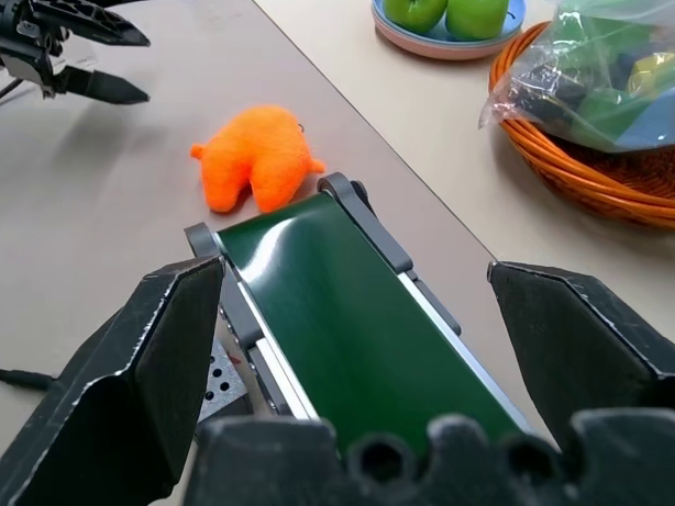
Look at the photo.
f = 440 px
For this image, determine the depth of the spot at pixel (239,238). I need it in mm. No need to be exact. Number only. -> 258
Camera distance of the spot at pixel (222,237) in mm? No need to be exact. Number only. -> 259
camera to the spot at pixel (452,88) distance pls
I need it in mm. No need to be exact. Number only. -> 470
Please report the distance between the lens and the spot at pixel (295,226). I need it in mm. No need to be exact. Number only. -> 265
